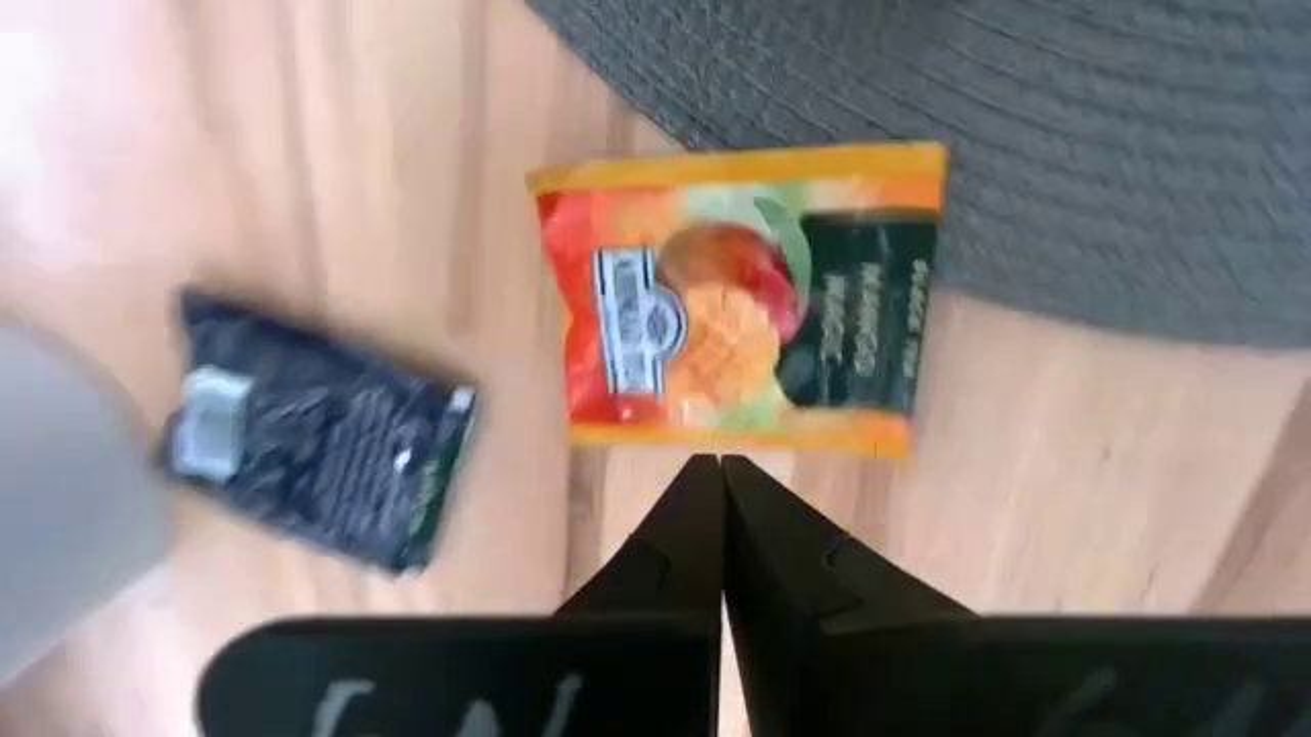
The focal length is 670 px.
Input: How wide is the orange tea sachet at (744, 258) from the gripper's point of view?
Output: Just about 7.2 centimetres.
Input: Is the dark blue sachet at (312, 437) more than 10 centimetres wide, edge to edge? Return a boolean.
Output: false
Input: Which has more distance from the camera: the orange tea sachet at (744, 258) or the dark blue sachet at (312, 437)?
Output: Farther: the dark blue sachet
